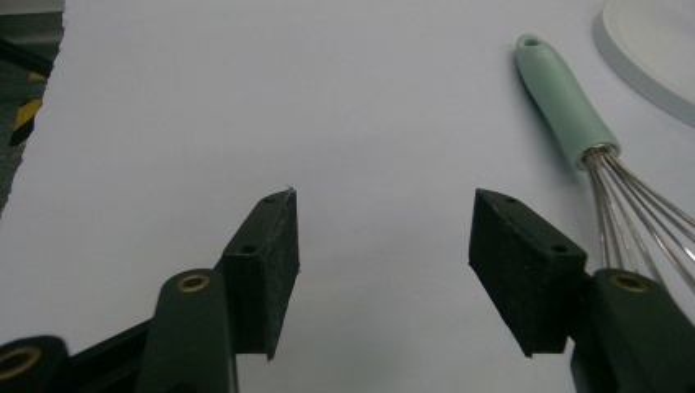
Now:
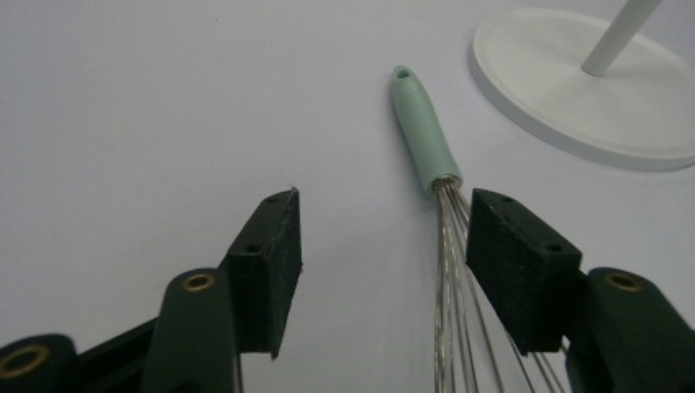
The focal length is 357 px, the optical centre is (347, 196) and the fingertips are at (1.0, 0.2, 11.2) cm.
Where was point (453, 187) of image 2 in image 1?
[612, 156]
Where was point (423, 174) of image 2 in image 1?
[567, 144]
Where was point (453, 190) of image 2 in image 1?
[614, 159]
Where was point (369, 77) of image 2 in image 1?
[488, 48]
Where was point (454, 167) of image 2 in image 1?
[610, 136]
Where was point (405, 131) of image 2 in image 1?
[538, 100]
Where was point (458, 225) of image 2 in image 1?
[623, 196]
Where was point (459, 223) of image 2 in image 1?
[626, 195]
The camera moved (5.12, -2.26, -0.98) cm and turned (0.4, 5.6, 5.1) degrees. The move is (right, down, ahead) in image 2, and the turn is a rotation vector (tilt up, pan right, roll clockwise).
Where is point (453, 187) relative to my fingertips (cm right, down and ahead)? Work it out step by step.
Same point in image 1: (612, 156)
Lens distortion: small
With the camera's turn undone = (612, 156) rotated by (-0.4, -5.6, -5.1) degrees = (557, 141)
Parallax in x = 557 - 453 = 104 px
Pixels from centre = 557 - 347 = 210 px
Depth = (focal length · move right - pixels from centre · move ahead) / parallax = (357 · 5.12 - 210 · (-0.98)) / 104 = (1827.84 - (-205.8)) / 104 = 2033.64 / 104 = 19.6 cm
Right of the camera = (x - centre x) · depth / focal length = (453 - 347) · 19.6 / 357 = 5.8 cm
Down from the camera = (y - centre y) · depth / focal length = (187 - 196) · 19.6 / 357 = -0.5 cm
From the fingertips = (right, down, depth) - fingertips = (5.8, -0.5, 19.6) - (1.0, 0.2, 11.2) = (4.8, -0.7, 8.4) cm
Between the fingers? no
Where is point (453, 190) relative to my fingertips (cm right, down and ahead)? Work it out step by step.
Same point in image 1: (614, 159)
Lens distortion: small
With the camera's turn undone = (614, 159) rotated by (-0.4, -5.6, -5.1) degrees = (559, 143)
Parallax in x = 559 - 453 = 106 px
Pixels from centre = 559 - 347 = 212 px
Depth = (focal length · move right - pixels from centre · move ahead) / parallax = (357 · 5.12 - 212 · (-0.98)) / 106 = (1827.84 - (-207.76)) / 106 = 2035.6 / 106 = 19.2 cm
Right of the camera = (x - centre x) · depth / focal length = (453 - 347) · 19.2 / 357 = 5.7 cm
Down from the camera = (y - centre y) · depth / focal length = (190 - 196) · 19.2 / 357 = -0.3 cm
From the fingertips = (right, down, depth) - fingertips = (5.7, -0.3, 19.2) - (1.0, 0.2, 11.2) = (4.7, -0.5, 8.0) cm
Between the fingers? no
